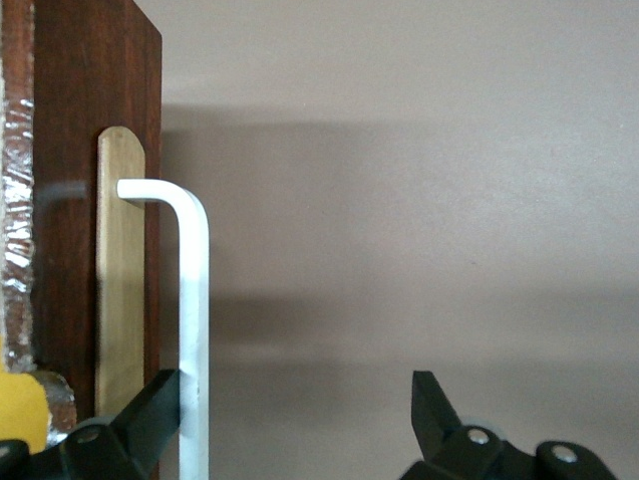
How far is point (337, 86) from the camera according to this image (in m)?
0.292

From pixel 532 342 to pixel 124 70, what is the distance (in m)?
0.293

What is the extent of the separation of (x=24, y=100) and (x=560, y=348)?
322 millimetres

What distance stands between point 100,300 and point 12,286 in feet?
0.093

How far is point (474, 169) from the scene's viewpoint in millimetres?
279

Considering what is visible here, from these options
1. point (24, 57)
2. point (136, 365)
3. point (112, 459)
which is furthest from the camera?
point (136, 365)

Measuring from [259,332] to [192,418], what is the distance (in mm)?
152

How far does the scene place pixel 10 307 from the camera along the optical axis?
11.6 cm

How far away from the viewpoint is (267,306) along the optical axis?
11.56 inches

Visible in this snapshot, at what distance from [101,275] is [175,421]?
0.060m

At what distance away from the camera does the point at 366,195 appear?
287 mm

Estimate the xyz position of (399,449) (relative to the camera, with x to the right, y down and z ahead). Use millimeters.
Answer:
(58, 152, 279)

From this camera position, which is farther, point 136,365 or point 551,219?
point 551,219

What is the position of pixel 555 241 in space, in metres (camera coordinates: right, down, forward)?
(0.166, 0.001, 0.271)

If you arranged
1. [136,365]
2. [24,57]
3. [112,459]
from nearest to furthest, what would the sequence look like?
[112,459], [24,57], [136,365]

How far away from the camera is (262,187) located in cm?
29.6

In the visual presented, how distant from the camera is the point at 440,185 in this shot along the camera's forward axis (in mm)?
281

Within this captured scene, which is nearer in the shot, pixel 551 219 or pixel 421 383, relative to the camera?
pixel 421 383

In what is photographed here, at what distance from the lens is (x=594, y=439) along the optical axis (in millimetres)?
264

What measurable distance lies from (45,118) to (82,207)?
30mm

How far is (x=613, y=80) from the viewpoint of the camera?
0.883 feet

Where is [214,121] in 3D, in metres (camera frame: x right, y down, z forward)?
(-0.082, -0.092, 0.302)

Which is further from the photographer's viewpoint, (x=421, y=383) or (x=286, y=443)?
(x=286, y=443)
